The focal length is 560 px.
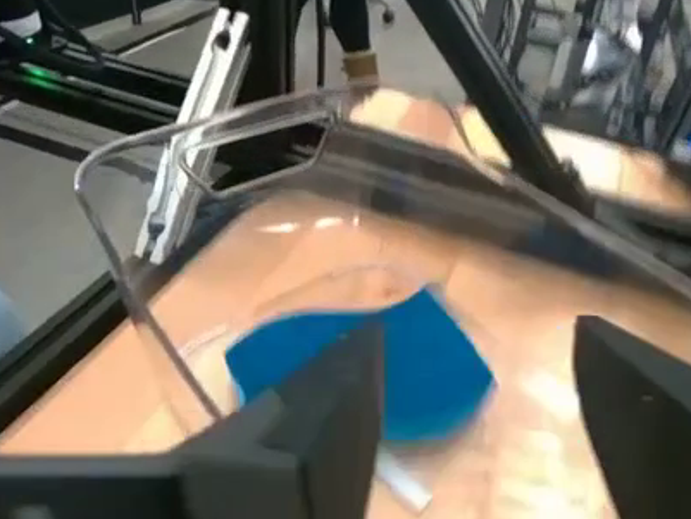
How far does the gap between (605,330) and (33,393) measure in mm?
252

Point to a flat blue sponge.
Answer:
(393, 366)

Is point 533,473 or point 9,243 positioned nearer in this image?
point 533,473

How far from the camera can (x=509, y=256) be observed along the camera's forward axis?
34.3 cm

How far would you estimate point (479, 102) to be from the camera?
0.29m

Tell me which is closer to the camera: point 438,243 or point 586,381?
point 586,381

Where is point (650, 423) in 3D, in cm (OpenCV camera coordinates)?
(4.0, 2.2, 6.9)

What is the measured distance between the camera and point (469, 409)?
9.99 inches

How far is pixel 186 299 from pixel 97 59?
0.883 ft

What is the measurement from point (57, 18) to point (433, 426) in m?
0.43

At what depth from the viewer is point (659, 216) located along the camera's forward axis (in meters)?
0.35

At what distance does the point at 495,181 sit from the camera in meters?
0.36

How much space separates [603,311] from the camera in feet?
1.02

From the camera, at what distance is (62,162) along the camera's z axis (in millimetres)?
1866

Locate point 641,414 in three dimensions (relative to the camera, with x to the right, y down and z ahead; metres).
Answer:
(0.040, 0.021, 0.071)

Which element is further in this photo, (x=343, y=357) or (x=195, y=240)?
(x=195, y=240)

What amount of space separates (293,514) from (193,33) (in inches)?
119.78

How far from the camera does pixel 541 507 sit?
222 mm
